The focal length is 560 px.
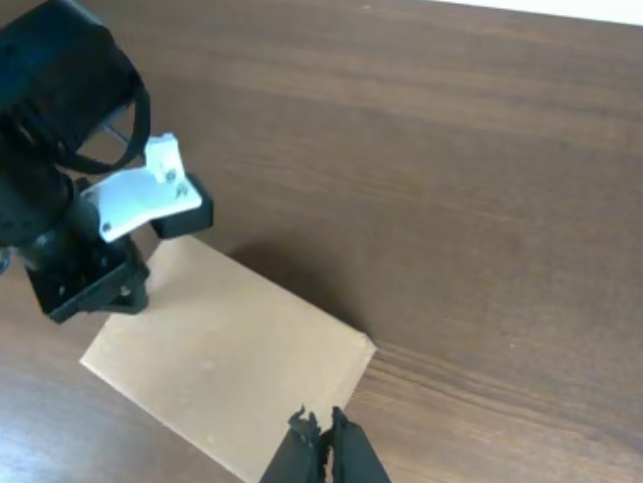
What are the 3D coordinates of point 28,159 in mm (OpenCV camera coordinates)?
(-164, -46, 311)

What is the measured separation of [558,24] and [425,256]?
0.298 m

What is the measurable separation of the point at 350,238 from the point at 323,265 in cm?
3.9

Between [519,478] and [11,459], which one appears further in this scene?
[11,459]

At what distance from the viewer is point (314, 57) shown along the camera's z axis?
636 millimetres

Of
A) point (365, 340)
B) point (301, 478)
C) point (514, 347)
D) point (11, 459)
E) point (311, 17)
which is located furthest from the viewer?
point (311, 17)

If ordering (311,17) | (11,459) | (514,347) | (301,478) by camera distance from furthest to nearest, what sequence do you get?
(311,17) → (11,459) → (514,347) → (301,478)

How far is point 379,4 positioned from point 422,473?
0.505 meters

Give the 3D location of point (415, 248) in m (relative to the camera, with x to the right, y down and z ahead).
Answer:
(0.093, 0.007, 0.546)

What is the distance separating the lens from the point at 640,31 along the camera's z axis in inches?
22.65

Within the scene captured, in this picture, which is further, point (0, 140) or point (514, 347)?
point (514, 347)

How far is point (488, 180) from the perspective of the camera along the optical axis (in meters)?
0.555

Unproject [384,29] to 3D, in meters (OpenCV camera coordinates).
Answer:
(0.072, -0.241, 0.631)

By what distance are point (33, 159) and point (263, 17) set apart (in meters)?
0.427

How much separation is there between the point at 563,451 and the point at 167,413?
1.089 feet

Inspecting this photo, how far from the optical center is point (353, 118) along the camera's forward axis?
603 millimetres

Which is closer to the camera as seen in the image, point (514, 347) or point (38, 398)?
point (514, 347)

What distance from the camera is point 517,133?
56.4 centimetres

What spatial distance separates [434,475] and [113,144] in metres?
0.493

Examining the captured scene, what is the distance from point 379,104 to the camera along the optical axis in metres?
0.603

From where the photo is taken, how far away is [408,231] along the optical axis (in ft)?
1.813

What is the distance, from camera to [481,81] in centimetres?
59.0

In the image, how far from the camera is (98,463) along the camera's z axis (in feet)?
1.754
